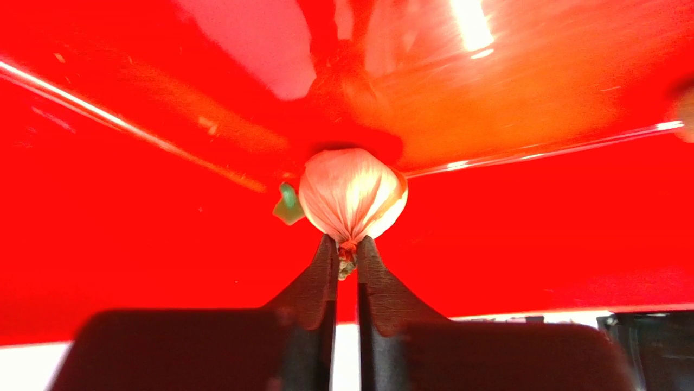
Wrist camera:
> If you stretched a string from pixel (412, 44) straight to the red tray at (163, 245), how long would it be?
4.7 inches
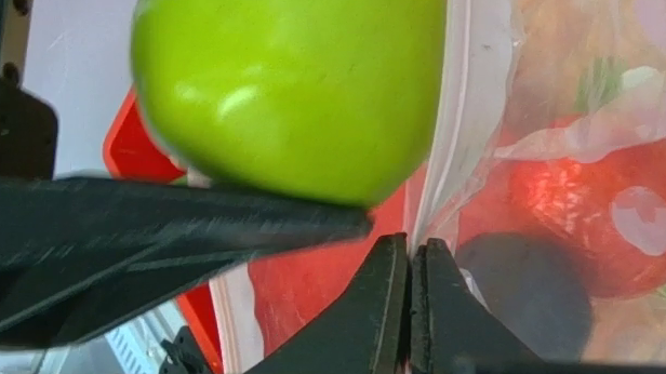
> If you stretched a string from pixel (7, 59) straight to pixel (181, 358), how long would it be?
22.1 inches
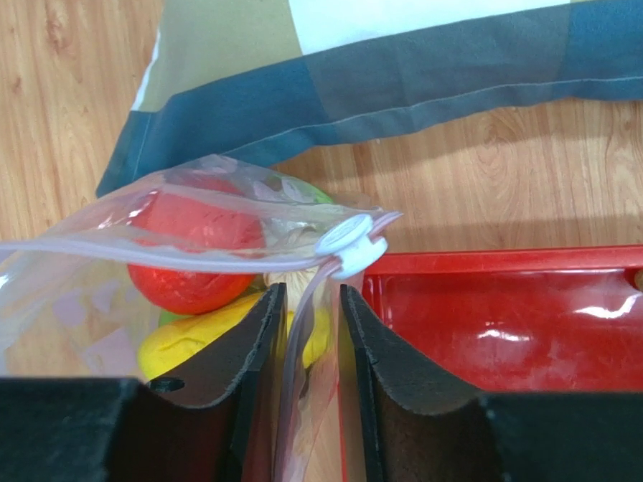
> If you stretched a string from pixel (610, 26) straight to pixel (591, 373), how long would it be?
9.4 inches
